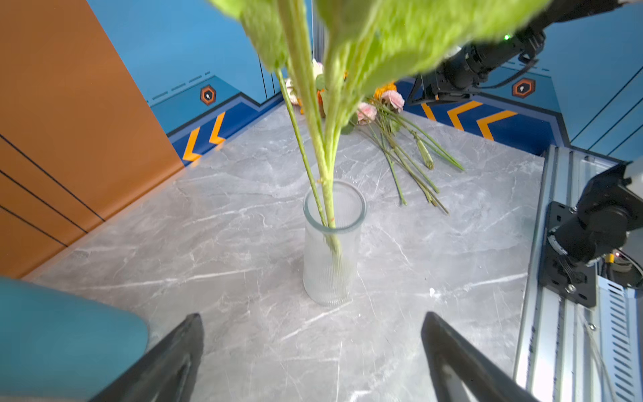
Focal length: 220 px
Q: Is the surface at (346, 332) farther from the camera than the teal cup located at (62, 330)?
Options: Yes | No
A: Yes
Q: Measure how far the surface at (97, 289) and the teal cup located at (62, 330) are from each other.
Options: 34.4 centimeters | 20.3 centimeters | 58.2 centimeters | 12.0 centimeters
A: 20.3 centimeters
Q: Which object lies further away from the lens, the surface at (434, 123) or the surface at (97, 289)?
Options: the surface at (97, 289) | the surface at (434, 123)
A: the surface at (434, 123)
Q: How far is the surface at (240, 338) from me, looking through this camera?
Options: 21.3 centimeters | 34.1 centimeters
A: 34.1 centimeters
